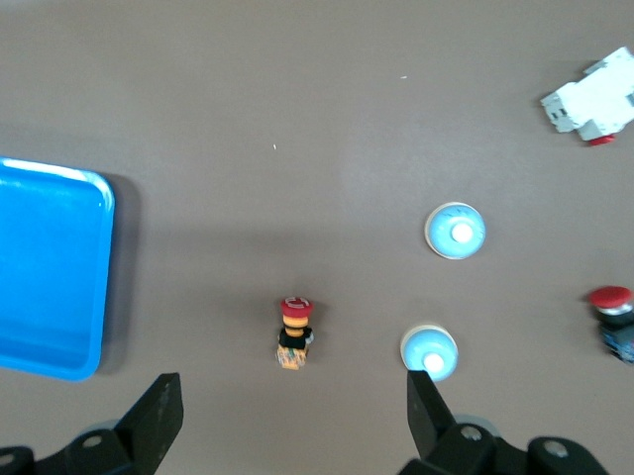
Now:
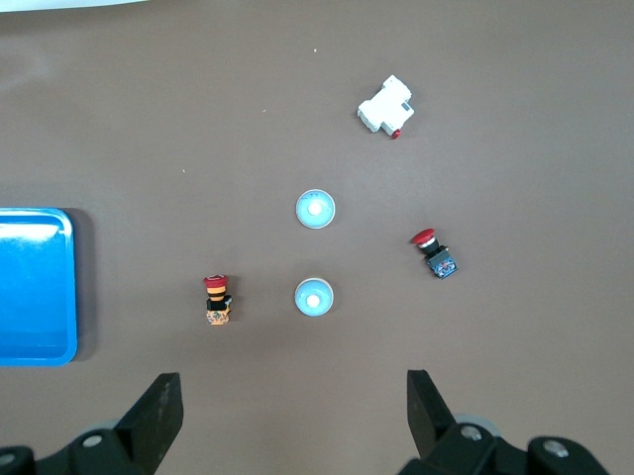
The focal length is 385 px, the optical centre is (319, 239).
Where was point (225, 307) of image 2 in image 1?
[304, 345]
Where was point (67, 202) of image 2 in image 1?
[112, 165]
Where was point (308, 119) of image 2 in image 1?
[467, 99]
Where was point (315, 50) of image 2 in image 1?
[497, 1]
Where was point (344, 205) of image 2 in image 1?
[497, 231]
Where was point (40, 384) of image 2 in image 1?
[47, 394]
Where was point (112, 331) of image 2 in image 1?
[146, 345]
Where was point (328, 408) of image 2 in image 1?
out of view
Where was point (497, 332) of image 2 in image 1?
out of view
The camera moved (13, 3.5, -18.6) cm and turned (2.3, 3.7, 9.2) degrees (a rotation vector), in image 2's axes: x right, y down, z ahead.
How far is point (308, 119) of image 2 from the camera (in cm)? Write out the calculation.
In image 1: (467, 99)
Lens distortion: small
Corrected for the turn = (467, 99) rotated by (-2.3, -3.7, -9.2) degrees = (415, 100)
Disparity in x = 415 - 308 = 107 px
Pixels from centre = 415 - 319 = 96 px
Depth = (focal length × move right - pixels from centre × move ahead) / disparity = (385 × 13 - 96 × (-18.6)) / 107 = (5005 - (-1785.6)) / 107 = 6790.6 / 107 = 63.5 cm
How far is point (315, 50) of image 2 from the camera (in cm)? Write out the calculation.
In image 1: (497, 1)
Lens distortion: small
Corrected for the turn = (497, 1) rotated by (-2.3, -3.7, -9.2) degrees = (427, 5)
Disparity in x = 427 - 315 = 112 px
Pixels from centre = 427 - 319 = 108 px
Depth = (focal length × move right - pixels from centre × move ahead) / disparity = (385 × 13 - 108 × (-18.6)) / 112 = (5005 - (-2008.8)) / 112 = 7013.8 / 112 = 62.6 cm
